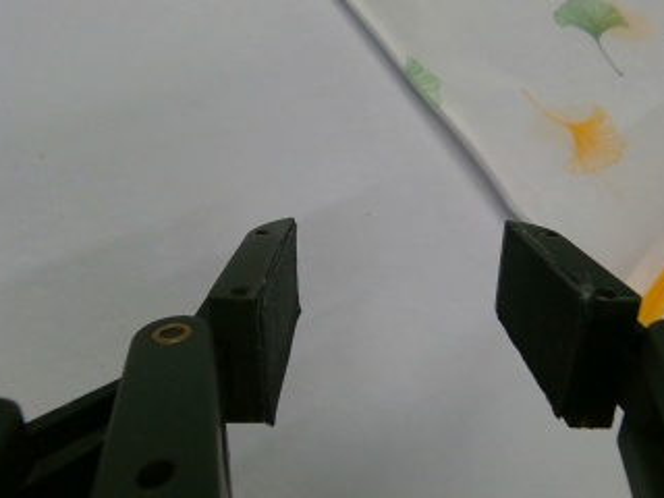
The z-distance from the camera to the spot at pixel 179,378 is 62 mm.
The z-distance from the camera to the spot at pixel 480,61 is 232 mm.
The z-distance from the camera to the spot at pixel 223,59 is 195 mm.
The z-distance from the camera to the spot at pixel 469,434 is 156 mm.
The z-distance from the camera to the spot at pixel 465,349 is 168 mm.
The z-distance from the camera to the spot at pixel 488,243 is 189 mm.
